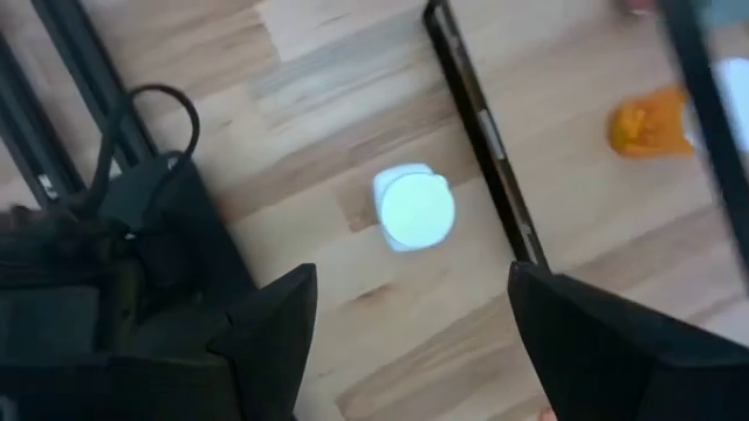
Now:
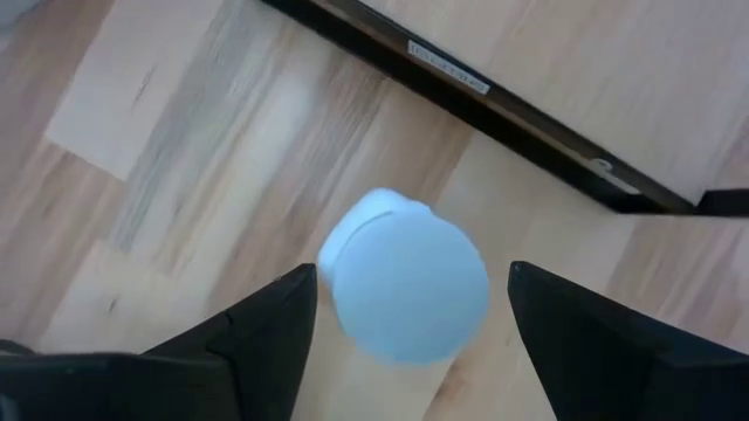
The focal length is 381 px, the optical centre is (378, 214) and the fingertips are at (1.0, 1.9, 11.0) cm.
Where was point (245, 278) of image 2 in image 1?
[309, 161]
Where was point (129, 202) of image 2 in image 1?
[277, 75]
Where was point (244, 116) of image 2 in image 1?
[368, 78]
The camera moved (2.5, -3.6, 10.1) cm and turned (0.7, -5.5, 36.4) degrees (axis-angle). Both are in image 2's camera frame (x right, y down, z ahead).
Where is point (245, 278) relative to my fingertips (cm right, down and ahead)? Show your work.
Same point in image 1: (309, 161)
Lens distortion: small
With the camera's turn undone = (309, 161) rotated by (-0.7, 5.5, -36.4) degrees = (328, 206)
Parallax in x = 328 - 245 = 83 px
Pixels from centre = 328 - 378 = -50 px
Depth = (focal length * move right - pixels from centre * move ahead) / parallax = (381 * 2.5 - (-50) * 10.1) / 83 = (952.5 - (-505)) / 83 = 1457.5 / 83 = 17.6 cm
Right of the camera = (x - centre x) * depth / focal length = (245 - 378) * 17.6 / 381 = -6.1 cm
Down from the camera = (y - centre y) * depth / focal length = (278 - 214) * 17.6 / 381 = 3.0 cm
Offset = (right, down, depth) - fingertips = (-6.1, 3.0, 17.6) - (1.0, 1.9, 11.0) = (-7.1, 1.1, 6.6) cm
Is that point where the fingertips would close? no
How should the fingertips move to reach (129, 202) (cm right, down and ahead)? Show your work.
Same point in image 1: (277, 75)
Lens distortion: small
With the camera's turn undone = (277, 75) rotated by (-0.7, 5.5, -36.4) degrees = (254, 157)
Parallax in x = 254 - 129 = 125 px
Pixels from centre = 254 - 378 = -124 px
Depth = (focal length * move right - pixels from centre * move ahead) / parallax = (381 * 2.5 - (-124) * 10.1) / 125 = (952.5 - (-1252.4)) / 125 = 2204.9 / 125 = 17.6 cm
Right of the camera ≈ -11.7 cm
Down from the camera ≈ -0.5 cm
Offset = (right, down, depth) - fingertips = (-11.7, -0.5, 17.6) - (1.0, 1.9, 11.0) = (-12.7, -2.4, 6.6) cm
Is that point where the fingertips would close? no
